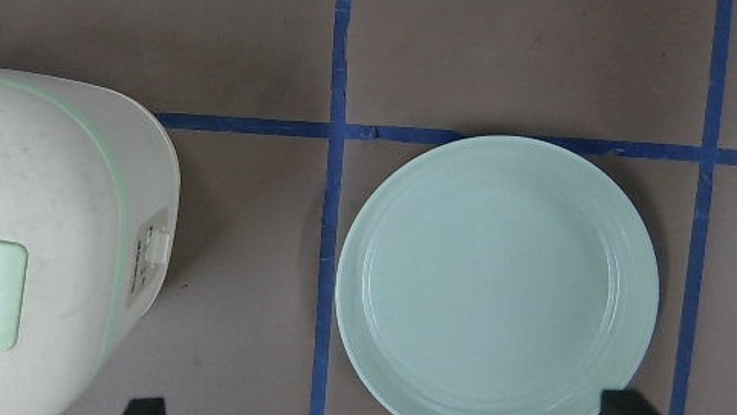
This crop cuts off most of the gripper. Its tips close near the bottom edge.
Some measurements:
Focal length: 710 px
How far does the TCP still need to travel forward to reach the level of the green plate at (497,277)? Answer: 29.5 centimeters
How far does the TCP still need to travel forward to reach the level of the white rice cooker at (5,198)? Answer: 12.7 centimeters
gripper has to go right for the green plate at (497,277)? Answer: yes
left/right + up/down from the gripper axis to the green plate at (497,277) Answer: 9.8 centimeters right, 5.1 centimeters down
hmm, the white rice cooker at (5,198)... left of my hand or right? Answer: left
